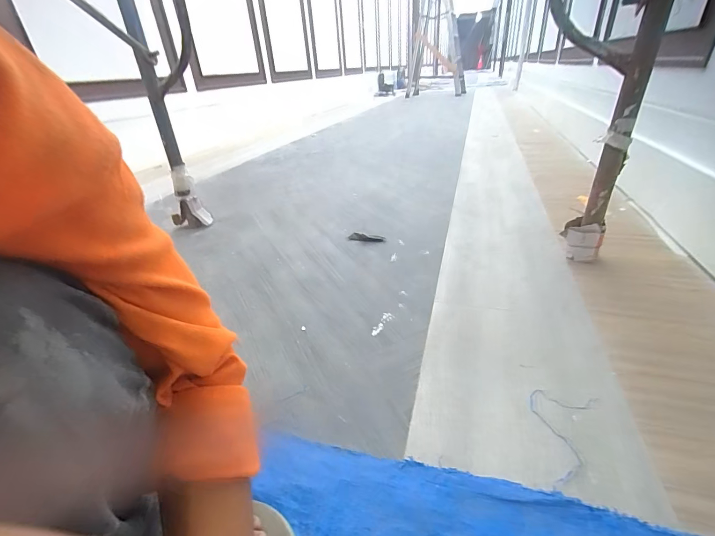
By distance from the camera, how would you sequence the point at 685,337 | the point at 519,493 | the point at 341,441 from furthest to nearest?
1. the point at 685,337
2. the point at 341,441
3. the point at 519,493

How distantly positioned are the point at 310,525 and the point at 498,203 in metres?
1.183

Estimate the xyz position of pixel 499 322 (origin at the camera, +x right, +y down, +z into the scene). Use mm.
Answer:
(286, 109, 695)

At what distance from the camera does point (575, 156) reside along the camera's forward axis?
169.9 cm

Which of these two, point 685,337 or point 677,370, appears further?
point 685,337

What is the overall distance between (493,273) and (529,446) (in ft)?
1.522

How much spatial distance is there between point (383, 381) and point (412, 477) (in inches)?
6.40

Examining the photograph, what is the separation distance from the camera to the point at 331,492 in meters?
0.424

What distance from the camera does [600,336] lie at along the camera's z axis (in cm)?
63.4

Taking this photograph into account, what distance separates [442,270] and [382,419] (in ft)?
1.537

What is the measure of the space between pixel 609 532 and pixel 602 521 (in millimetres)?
10

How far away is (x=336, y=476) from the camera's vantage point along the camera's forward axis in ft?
1.445

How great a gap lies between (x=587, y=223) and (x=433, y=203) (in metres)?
0.547

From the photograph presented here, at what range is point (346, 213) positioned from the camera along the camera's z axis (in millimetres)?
1225

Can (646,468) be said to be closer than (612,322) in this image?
Yes

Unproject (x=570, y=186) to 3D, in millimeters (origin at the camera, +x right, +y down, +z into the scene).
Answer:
(812, -309, 1312)

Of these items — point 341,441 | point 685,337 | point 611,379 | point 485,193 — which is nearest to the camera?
point 341,441

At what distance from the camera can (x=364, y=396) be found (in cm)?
55.5

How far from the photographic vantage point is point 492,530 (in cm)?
38.4

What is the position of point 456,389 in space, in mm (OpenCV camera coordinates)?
(161, 197, 559)

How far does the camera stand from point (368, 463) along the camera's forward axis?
17.99 inches

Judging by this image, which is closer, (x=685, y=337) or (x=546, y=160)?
(x=685, y=337)

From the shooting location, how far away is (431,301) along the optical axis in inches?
30.42
